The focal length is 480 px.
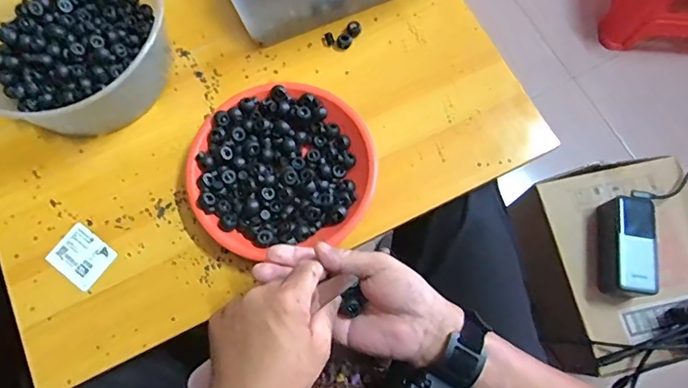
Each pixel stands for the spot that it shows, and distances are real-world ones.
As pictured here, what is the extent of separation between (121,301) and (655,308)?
0.67 meters

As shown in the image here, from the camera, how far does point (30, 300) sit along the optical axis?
0.49m

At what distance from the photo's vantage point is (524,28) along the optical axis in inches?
44.07

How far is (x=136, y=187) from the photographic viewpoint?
1.737ft

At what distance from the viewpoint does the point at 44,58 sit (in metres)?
0.53

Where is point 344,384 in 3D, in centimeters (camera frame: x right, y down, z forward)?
(0.0, 25.2, 64.3)

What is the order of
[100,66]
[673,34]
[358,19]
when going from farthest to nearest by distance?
[673,34]
[358,19]
[100,66]

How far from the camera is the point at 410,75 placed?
567 millimetres

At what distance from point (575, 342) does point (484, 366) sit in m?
0.34

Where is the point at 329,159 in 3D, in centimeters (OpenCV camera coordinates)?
(-1.6, -3.7, 51.8)

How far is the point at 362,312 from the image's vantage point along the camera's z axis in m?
0.42

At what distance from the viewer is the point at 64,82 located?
0.53 m

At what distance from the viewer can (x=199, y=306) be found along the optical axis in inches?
19.31

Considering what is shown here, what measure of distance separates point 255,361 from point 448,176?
291mm

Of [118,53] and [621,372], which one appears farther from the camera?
[621,372]

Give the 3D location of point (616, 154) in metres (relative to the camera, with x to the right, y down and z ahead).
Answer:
(0.570, -0.082, 1.016)

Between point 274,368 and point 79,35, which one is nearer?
point 274,368

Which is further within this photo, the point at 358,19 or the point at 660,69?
the point at 660,69

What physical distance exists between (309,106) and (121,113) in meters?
0.21

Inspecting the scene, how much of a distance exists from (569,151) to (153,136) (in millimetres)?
898

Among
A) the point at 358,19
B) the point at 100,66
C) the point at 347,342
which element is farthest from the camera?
the point at 358,19

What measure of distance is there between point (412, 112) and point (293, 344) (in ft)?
1.02

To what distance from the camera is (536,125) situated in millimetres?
549
